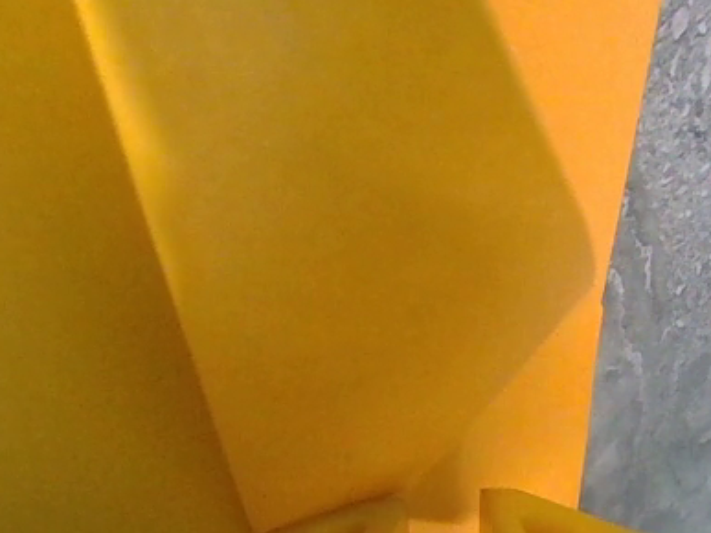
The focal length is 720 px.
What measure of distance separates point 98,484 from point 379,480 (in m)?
0.03

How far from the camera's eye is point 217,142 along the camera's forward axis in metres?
0.06

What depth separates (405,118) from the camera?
0.07 metres

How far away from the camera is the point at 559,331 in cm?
9.7

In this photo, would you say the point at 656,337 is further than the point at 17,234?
Yes

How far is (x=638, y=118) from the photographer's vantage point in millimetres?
94

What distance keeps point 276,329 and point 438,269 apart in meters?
0.02

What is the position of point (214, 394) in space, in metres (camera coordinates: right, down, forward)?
(-0.013, 0.012, 0.068)

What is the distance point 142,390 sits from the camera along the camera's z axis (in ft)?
0.21

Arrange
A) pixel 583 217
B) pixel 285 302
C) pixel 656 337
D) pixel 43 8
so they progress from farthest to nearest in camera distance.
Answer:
pixel 656 337 > pixel 583 217 > pixel 285 302 > pixel 43 8

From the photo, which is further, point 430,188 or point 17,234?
point 430,188

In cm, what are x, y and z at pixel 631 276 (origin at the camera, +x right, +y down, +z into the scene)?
(4.3, 0.2, 10.8)

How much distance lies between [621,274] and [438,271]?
0.04 m

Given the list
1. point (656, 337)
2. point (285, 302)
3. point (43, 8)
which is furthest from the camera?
point (656, 337)

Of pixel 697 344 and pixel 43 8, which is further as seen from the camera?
pixel 697 344

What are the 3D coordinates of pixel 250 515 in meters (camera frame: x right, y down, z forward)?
(-0.011, 0.026, 0.076)

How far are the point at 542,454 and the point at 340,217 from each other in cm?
5.7

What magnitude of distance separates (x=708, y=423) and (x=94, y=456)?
135mm

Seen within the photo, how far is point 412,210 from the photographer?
74 mm

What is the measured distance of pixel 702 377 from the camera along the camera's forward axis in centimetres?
14.1

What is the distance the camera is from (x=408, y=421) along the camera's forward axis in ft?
0.28

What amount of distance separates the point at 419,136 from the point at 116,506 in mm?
44

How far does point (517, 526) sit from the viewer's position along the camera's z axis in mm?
76
